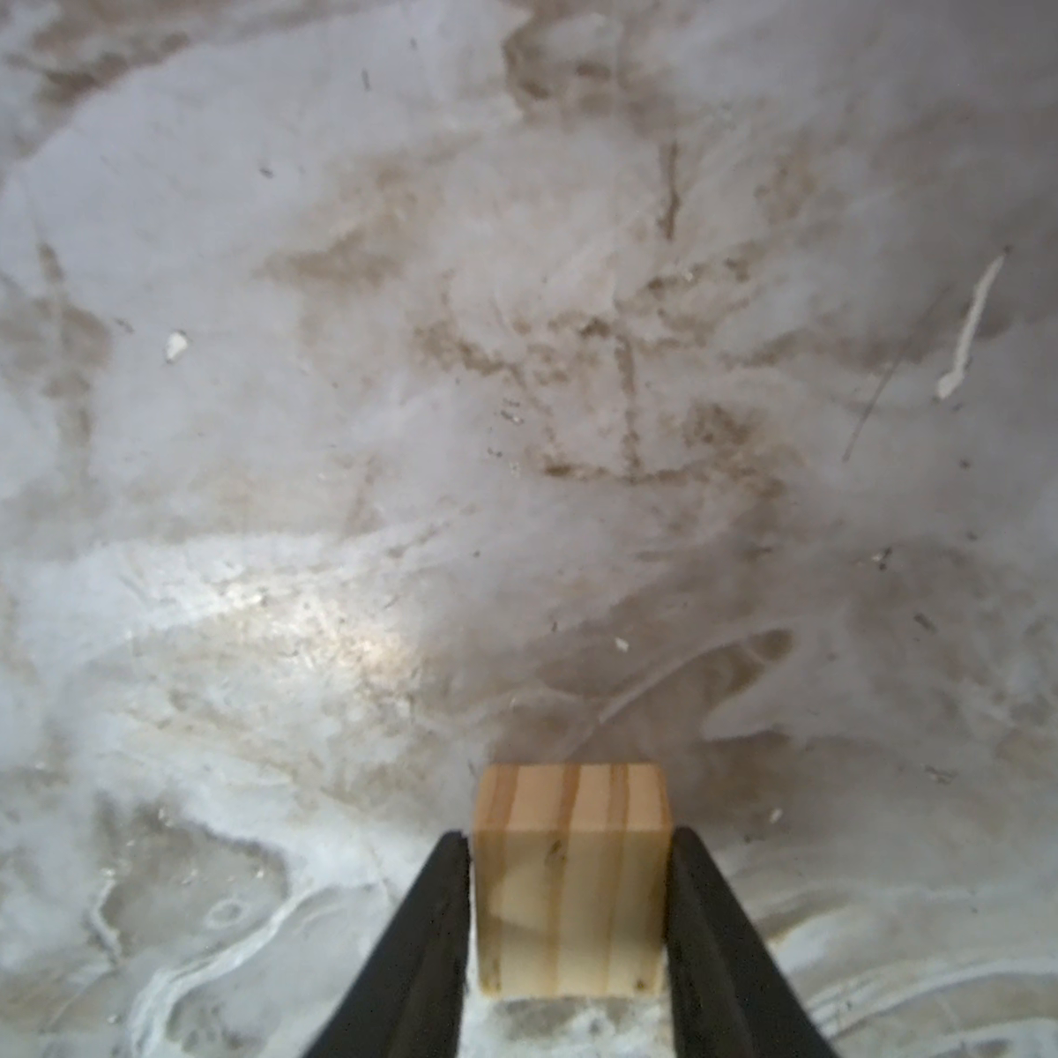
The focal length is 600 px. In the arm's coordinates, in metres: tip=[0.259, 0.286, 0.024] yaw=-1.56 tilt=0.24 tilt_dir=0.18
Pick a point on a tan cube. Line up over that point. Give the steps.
Tan cube: at (573, 824)
Where the gripper would land: (562, 864)
Gap right in the image ≈ 0.001 m
Gap up in the image ≈ 0.011 m
Image right, in the arm's axes = (cos(yaw), sin(yaw)) = (cos(-1.56), sin(-1.56)) = (0.011, -1.000)
Image up, in the arm's axes = (-sin(yaw), cos(yaw)) = (1.000, 0.011)
Move = gap right × image right + gap up × image up = 0.001 × (0.011, -1.000) + 0.011 × (1.000, 0.011) = (0.011, -0.001) m
Goal = tip + move = (0.259, 0.286) + (0.011, -0.001) = (0.270, 0.285) m
Length of the move = √(0.011² + (-0.001)²) = 0.011 m
Lined up before the move (within 0.02 m)? 0.011 < 0.02, so yes
